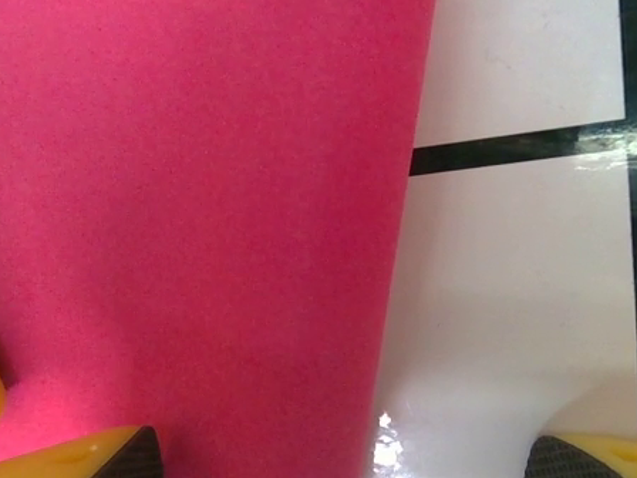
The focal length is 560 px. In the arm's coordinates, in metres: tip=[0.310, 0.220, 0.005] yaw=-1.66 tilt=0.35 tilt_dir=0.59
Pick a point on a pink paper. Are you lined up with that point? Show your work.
Pink paper: pixel (167, 107)
Spot straight below the gripper: (351, 452)
Error right in the image ≈ -0.027 m
Error up in the image ≈ 0.057 m
Image right, in the arm's axes = (cos(yaw), sin(yaw)) = (cos(-1.66), sin(-1.66)) = (-0.089, -0.996)
Image up, in the arm's axes = (-sin(yaw), cos(yaw)) = (0.996, -0.089)
Move = error right × image right + error up × image up = -0.027 × (-0.089, -0.996) + 0.057 × (0.996, -0.089) = (0.059, 0.022) m
Goal = tip + move = (0.310, 0.220) + (0.059, 0.022) = (0.369, 0.242) m
Length of the move = √(0.059² + 0.022²) = 0.063 m
Lined up (within 0.02 m)? 0.063 ≥ 0.02, so no
